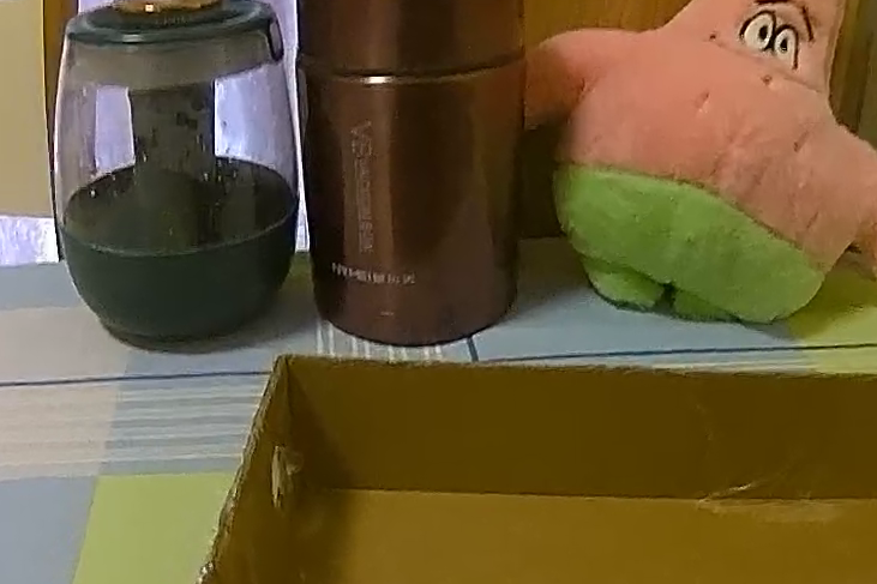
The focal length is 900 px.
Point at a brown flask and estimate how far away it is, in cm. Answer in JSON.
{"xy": [407, 22], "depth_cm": 36.4}
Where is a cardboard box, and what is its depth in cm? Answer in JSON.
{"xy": [572, 564], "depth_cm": 32.1}
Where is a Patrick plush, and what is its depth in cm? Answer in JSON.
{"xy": [713, 185], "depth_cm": 41.0}
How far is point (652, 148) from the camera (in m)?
0.42
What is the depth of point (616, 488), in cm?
34.9
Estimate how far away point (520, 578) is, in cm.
31.4
